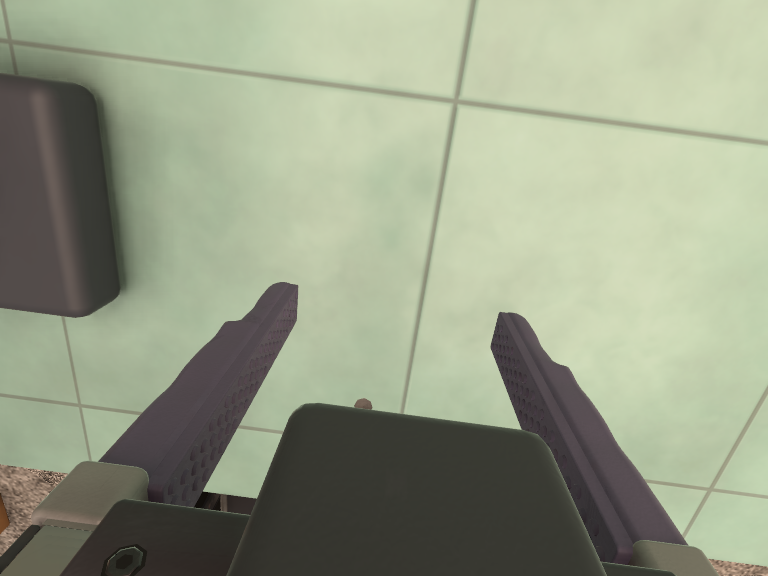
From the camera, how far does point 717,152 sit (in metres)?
0.28

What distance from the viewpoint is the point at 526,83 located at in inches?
10.54

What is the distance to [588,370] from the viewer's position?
345mm

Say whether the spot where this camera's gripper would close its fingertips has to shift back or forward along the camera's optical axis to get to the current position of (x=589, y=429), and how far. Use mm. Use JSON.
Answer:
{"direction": "back", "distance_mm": 67}

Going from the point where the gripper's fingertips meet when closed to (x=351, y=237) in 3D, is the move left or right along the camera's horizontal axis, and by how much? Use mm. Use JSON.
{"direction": "left", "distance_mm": 30}

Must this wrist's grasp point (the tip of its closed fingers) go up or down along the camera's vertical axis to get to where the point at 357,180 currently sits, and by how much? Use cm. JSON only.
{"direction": "up", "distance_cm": 8.9}

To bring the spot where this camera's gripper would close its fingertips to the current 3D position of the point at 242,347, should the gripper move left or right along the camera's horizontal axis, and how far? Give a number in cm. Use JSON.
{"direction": "left", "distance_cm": 4.5}

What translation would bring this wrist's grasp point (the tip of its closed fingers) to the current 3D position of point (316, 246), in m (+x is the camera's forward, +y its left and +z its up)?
(0.148, 0.057, 0.044)

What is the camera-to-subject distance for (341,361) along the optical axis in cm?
35.4

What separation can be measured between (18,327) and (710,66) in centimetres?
56.2

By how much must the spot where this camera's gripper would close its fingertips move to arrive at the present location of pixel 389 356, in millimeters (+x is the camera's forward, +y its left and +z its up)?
(181, 0, -47)

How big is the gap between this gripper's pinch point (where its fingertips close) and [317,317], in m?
0.18

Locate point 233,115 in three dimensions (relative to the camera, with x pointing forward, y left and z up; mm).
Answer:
(284, 104, 120)

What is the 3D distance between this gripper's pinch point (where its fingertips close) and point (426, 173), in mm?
157

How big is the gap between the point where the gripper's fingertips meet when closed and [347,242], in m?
0.16

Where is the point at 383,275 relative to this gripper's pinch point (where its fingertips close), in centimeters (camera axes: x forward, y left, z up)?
(15.4, 0.5, 2.1)

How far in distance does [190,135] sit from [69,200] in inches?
3.47

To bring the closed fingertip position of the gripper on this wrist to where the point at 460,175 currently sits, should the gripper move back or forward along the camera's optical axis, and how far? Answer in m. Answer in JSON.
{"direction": "forward", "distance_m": 0.123}

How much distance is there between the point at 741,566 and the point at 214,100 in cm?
215.4

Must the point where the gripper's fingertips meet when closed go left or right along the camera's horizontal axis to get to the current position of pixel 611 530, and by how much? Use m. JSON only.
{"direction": "right", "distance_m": 0.037}
